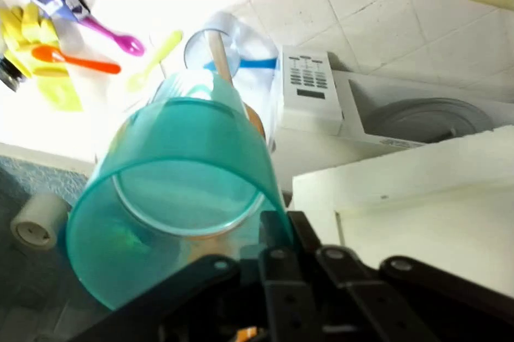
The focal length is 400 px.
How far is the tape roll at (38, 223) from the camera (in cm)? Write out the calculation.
Physical span ≈ 7.3 cm
Edges: (27, 246), (51, 193)
Span in the image = √((51 - 27)² + (246 - 193)²) = 58 px
Depth = focal length · physical span / span in the image = 400 · 7.3 / 58 = 50.3 cm
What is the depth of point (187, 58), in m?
0.699
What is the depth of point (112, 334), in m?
0.092
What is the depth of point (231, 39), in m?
0.672
